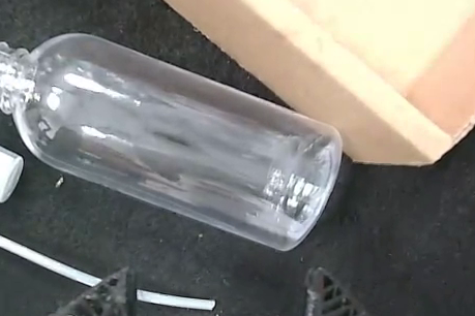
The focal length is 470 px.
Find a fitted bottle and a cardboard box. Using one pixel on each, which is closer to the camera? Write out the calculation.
Fitted bottle: pixel (126, 121), depth ≈ 13.3 cm
Cardboard box: pixel (397, 63), depth ≈ 16.0 cm
Comparison: 13.3 < 16.0
Closer: fitted bottle
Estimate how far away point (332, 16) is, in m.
0.159
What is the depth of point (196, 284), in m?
0.171
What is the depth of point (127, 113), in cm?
13.3
